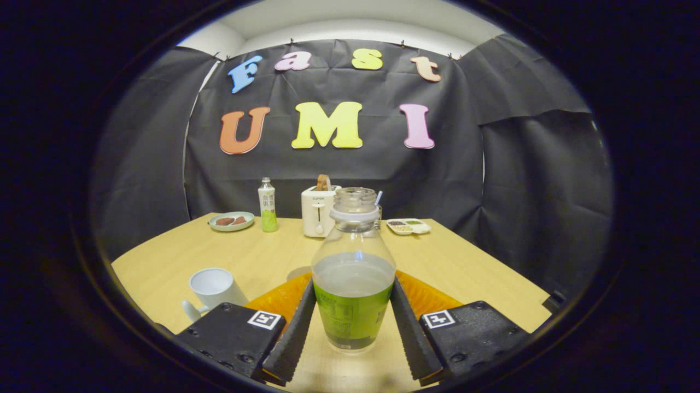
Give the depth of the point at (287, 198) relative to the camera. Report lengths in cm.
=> 79.9 centimeters
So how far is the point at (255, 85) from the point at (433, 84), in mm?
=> 1076 millimeters
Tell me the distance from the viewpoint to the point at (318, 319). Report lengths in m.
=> 0.198 meters
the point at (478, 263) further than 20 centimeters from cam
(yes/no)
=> yes
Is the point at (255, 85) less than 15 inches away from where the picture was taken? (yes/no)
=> no
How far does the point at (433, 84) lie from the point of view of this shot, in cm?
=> 75.3 centimeters
